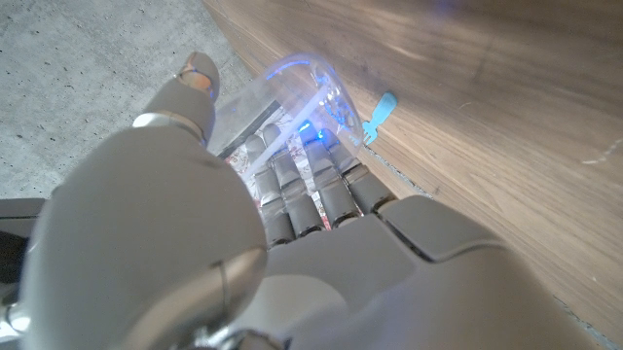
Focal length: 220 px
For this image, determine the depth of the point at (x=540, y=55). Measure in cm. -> around 8.8 cm
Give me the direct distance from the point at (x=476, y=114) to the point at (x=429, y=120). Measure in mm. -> around 40 mm
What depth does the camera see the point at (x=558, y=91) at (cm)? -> around 9.1 cm
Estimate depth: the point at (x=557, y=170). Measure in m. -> around 0.115 m
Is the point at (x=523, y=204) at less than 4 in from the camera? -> nope
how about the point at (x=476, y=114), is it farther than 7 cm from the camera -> yep
